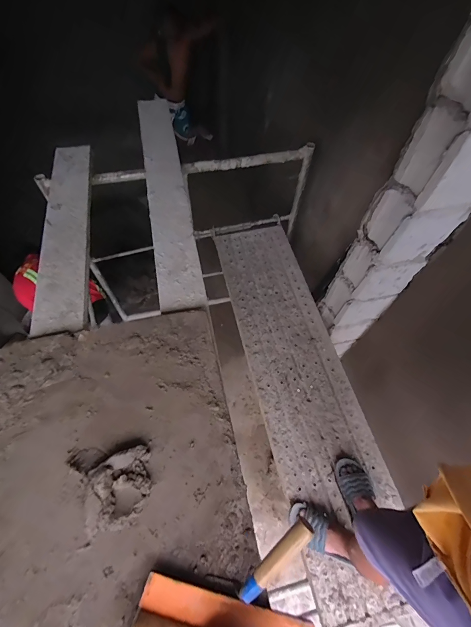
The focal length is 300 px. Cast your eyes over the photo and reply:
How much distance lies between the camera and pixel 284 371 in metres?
1.342

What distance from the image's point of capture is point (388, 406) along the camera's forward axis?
4.696 ft

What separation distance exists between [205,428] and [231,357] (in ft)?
5.897

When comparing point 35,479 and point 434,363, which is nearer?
point 35,479

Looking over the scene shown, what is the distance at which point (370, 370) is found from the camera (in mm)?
1460

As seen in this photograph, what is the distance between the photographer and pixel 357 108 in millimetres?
1057

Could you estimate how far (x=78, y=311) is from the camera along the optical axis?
37.16 inches

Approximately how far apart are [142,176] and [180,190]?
27.8 cm

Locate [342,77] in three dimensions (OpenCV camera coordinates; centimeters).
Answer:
(35.4, -78.5, 100.3)

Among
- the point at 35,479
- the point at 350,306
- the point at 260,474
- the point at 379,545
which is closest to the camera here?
the point at 379,545

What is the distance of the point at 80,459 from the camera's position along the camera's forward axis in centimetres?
70.9

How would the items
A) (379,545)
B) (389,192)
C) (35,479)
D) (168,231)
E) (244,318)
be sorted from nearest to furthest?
(379,545)
(35,479)
(389,192)
(168,231)
(244,318)

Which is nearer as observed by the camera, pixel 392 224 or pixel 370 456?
pixel 392 224

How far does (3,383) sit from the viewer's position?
800 mm

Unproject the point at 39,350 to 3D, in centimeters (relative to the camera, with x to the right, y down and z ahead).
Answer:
(-54.4, 10.2, 84.2)

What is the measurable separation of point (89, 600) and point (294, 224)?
5.626 feet

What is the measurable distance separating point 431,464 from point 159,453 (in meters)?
1.236

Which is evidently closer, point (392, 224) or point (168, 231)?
point (392, 224)

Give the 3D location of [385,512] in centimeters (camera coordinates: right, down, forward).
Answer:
(34.4, 45.7, 69.3)

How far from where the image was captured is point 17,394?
78.8cm

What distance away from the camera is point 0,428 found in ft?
2.448

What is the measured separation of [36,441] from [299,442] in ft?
2.919

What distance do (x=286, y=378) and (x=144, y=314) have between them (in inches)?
58.72
